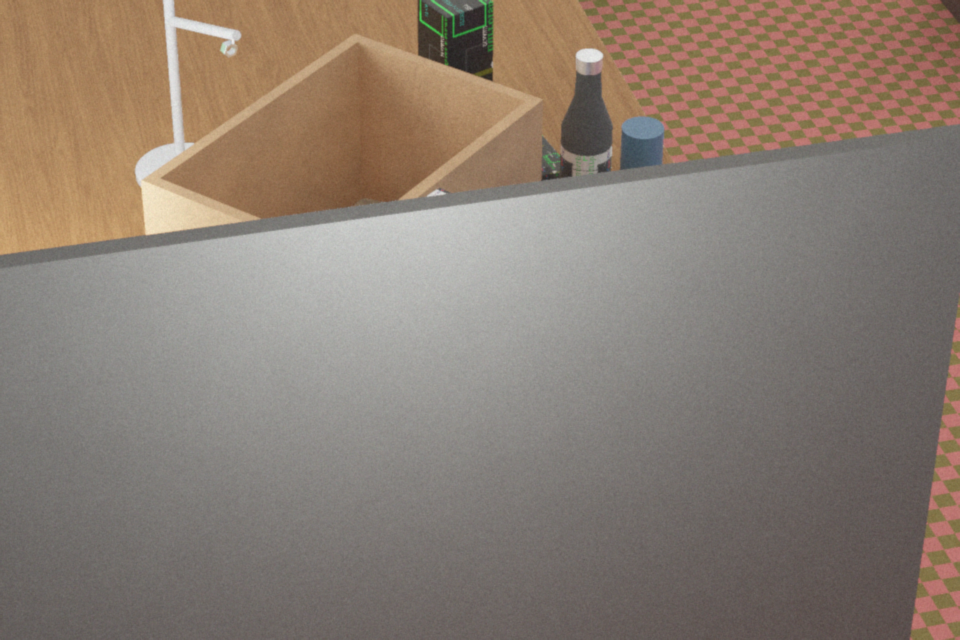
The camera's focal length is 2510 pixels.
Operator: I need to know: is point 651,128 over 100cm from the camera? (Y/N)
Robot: Y
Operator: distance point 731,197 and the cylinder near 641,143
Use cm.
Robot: About 84cm apart.
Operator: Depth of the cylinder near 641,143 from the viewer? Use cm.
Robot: 302cm.
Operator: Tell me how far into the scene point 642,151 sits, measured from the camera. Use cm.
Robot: About 302cm from the camera.
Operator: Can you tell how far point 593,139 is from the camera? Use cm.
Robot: Looks like 288cm.
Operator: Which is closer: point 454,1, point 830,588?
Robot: Point 830,588, by the look of it.
